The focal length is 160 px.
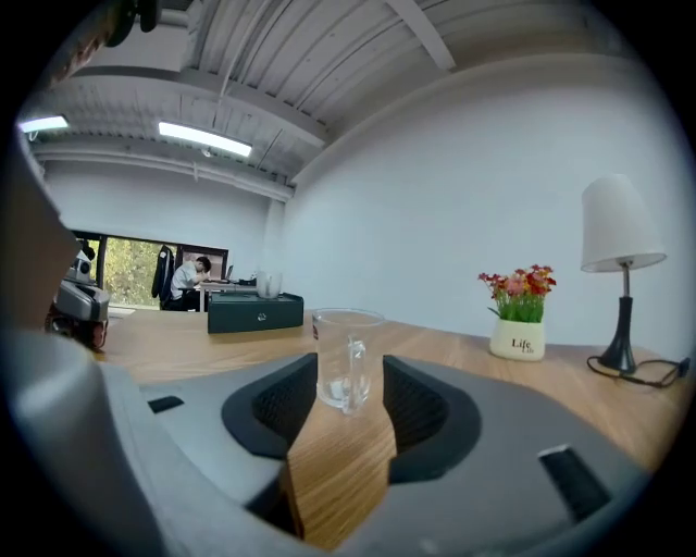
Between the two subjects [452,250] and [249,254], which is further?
[249,254]

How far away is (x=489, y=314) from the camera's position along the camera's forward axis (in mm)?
727

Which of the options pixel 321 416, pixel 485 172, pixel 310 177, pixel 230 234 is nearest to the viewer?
pixel 321 416

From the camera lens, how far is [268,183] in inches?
97.93

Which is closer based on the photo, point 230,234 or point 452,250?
point 452,250

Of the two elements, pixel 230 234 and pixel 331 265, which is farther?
pixel 230 234

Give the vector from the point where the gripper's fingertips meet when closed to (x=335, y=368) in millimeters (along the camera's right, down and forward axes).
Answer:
(-7, 35, 38)

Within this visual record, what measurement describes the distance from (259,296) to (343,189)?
5.231ft

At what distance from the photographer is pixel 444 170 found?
0.909 m

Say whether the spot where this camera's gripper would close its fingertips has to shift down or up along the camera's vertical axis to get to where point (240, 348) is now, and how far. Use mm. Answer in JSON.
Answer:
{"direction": "down", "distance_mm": 74}

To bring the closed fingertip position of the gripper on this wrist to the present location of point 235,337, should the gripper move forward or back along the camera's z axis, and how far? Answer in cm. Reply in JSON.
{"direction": "forward", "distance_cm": 18.2}

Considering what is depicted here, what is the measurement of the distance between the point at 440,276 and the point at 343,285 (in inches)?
35.98

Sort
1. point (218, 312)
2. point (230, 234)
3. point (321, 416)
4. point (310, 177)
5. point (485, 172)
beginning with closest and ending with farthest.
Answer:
point (321, 416) < point (218, 312) < point (485, 172) < point (310, 177) < point (230, 234)

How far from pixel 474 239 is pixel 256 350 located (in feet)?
3.586

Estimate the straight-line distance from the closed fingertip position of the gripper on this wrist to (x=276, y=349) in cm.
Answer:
21.6

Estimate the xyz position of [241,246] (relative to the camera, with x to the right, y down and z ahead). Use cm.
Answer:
(-220.6, -60.9, 295.5)

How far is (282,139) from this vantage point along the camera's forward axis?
1990 mm

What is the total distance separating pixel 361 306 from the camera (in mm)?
1413

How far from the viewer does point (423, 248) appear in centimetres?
103.7

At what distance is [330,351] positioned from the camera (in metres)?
0.147

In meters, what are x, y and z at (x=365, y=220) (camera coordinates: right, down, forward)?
(0.141, -0.502, 1.419)

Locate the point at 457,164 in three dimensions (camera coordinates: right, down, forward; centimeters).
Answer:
(70.6, -73.6, 84.2)

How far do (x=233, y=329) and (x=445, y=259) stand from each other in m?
1.075

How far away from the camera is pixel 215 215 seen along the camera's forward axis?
8.334 feet

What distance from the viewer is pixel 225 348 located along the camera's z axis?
22.8 cm

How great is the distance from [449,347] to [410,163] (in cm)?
132.1

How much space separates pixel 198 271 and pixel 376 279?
2.564m
